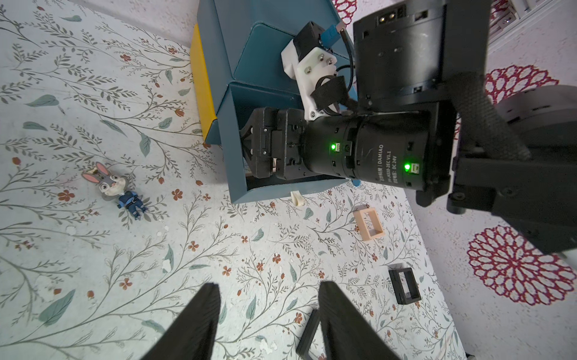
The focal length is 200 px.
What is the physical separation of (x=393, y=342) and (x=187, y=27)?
0.780 metres

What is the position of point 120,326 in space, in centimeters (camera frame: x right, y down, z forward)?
(-17.5, 16.0, 23.0)

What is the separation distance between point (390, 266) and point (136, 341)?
538 mm

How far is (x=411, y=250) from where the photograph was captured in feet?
1.934

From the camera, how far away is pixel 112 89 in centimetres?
32.2

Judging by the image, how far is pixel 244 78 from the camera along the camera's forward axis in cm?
25.7

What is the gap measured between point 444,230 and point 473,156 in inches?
26.52

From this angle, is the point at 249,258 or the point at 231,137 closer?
the point at 231,137

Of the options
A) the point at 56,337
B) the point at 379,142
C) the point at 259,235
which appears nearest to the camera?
the point at 379,142

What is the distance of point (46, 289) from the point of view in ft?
0.698

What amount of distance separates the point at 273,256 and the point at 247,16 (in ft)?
1.069

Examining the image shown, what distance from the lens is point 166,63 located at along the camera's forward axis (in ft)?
1.287

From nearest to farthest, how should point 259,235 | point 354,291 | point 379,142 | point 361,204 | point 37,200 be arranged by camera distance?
point 379,142, point 37,200, point 259,235, point 354,291, point 361,204

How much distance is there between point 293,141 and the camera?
0.207 metres

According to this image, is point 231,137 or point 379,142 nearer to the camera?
point 379,142

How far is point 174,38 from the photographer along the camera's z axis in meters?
0.427

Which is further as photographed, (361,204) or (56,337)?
(361,204)

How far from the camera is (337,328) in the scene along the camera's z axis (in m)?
0.070

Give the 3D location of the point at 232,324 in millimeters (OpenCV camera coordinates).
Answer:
(-59, 197, 287)

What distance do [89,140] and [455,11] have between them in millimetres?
396

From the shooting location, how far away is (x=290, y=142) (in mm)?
205

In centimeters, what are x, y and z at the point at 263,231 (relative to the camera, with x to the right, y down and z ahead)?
(-2.0, 9.1, 36.5)

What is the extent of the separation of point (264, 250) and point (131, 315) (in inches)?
7.58
